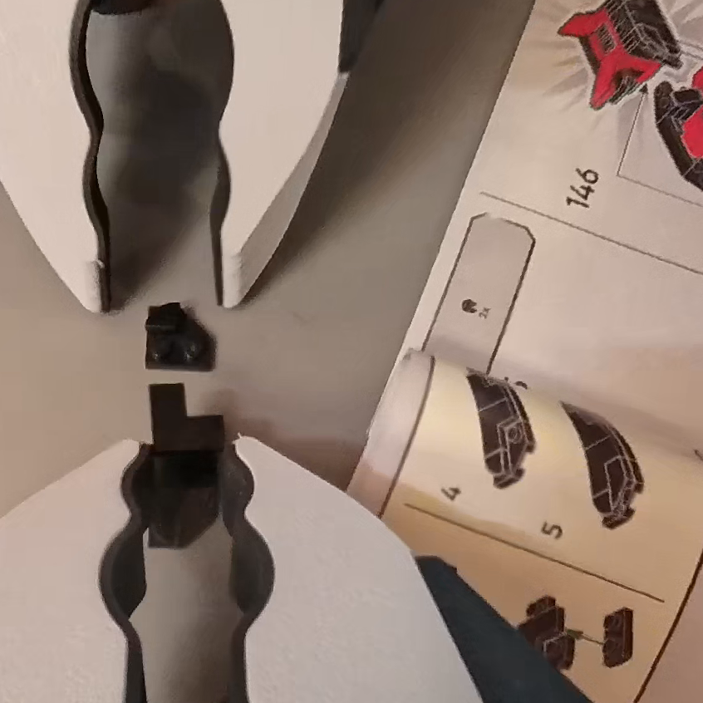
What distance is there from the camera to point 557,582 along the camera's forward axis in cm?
14.4

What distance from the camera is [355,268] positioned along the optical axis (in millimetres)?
188

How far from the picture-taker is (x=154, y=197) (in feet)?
0.604

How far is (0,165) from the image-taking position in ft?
0.448

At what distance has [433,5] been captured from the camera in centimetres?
22.8
